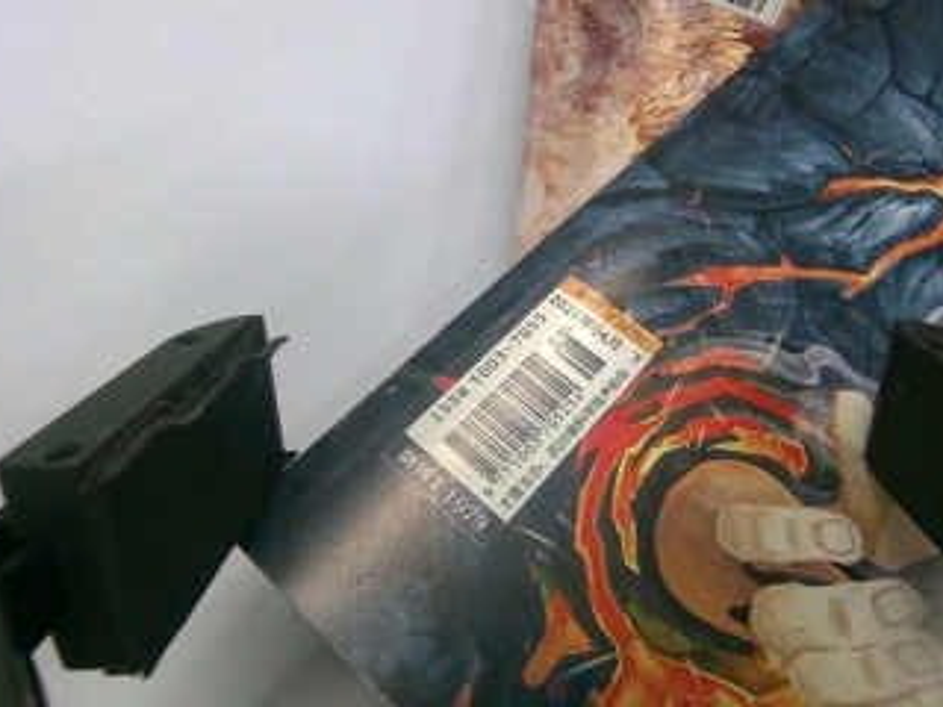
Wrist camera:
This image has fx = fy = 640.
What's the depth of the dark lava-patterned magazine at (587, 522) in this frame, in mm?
84 millimetres.
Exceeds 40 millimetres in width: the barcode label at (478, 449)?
nope
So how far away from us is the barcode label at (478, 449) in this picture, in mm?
Roughly 88 millimetres from the viewpoint.
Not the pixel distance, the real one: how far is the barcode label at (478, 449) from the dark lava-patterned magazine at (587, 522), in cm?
Somewhere around 1.8 centimetres.
